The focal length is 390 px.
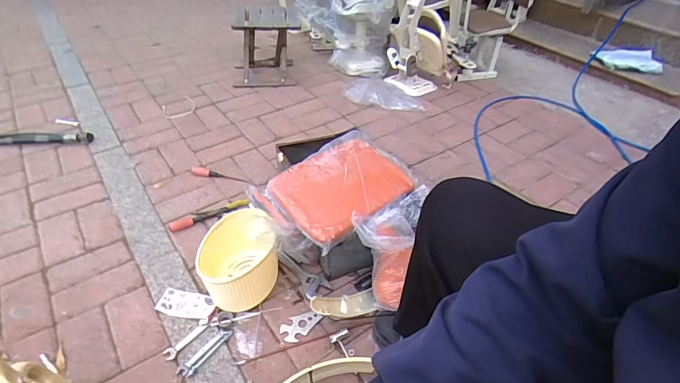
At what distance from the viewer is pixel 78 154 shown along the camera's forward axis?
1.361 m

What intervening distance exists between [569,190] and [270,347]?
100.2 centimetres

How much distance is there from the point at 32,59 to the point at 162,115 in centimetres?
82.7

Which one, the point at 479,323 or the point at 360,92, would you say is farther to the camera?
the point at 360,92

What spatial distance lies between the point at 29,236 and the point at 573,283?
50.30 inches

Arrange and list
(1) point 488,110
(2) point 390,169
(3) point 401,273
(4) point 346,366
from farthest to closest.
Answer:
(1) point 488,110 > (2) point 390,169 > (3) point 401,273 > (4) point 346,366

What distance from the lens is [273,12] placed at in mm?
1587

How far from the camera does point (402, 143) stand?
1434mm

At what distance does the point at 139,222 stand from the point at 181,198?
0.135 metres

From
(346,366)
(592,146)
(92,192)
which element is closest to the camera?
(346,366)

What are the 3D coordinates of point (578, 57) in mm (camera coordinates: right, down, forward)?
(1209, -678, 2004)

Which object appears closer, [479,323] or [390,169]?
[479,323]

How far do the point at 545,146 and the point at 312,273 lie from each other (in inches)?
38.00

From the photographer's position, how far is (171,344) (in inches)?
34.11

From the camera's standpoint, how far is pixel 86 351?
0.839 meters

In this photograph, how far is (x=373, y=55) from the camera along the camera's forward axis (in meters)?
1.829

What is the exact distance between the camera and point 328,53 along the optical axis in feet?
6.481

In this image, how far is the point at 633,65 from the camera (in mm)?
1662

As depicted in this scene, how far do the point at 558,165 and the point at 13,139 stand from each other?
185.1cm

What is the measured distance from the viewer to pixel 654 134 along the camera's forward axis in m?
1.458

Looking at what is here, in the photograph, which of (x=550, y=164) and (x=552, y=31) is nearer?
(x=550, y=164)

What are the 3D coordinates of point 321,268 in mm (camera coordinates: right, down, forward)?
(-48, 201, 1032)

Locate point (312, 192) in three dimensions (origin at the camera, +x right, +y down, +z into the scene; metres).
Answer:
(-0.066, 0.002, 0.946)
